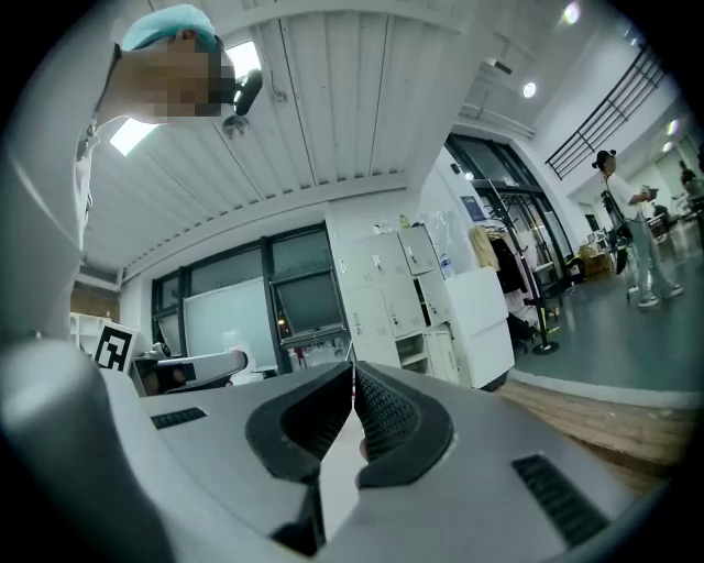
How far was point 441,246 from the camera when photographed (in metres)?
1.416

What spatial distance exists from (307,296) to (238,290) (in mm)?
1020

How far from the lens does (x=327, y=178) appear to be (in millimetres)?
1910

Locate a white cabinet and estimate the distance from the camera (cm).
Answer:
(484, 326), 117.0 cm

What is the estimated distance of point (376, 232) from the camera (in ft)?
4.873

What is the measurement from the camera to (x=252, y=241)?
7.284 feet

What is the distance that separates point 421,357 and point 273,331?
65.99 inches

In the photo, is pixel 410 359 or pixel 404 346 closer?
pixel 410 359

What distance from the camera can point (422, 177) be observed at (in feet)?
6.163

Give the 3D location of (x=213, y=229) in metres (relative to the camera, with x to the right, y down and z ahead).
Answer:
(-1.938, -0.740, 1.862)

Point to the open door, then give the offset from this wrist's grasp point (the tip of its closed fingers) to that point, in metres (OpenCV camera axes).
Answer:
(444, 355), offset (0.680, 0.487, 0.970)

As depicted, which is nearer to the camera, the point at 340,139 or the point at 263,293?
the point at 340,139

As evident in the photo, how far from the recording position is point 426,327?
127.4 cm

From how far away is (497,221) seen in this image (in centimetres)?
204.3

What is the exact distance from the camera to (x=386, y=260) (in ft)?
4.596

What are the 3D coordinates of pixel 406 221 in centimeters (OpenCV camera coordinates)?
(51.9, -59.5, 153.4)

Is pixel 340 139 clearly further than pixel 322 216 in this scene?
No

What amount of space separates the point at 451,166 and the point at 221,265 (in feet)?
13.507

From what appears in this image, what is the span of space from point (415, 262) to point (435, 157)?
1.350m
